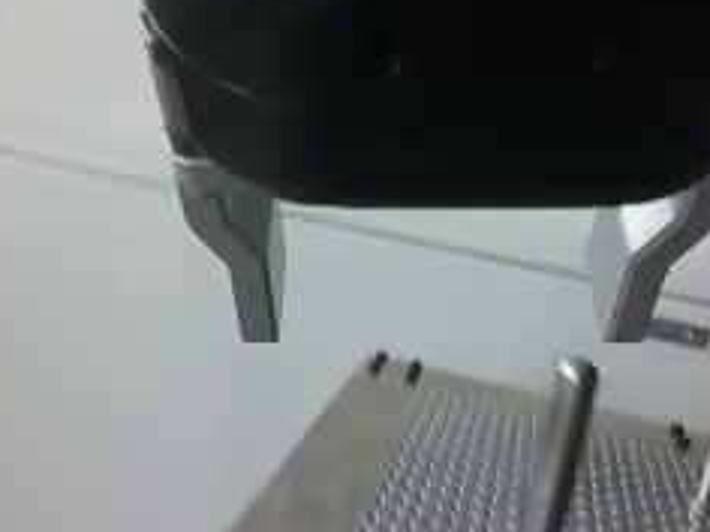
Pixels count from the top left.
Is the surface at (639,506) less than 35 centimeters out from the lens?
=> no
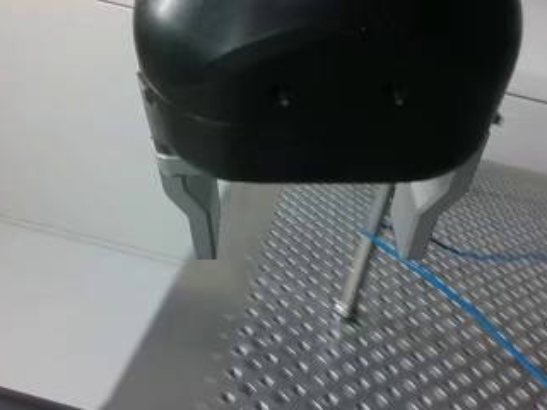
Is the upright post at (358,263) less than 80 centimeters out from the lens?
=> yes
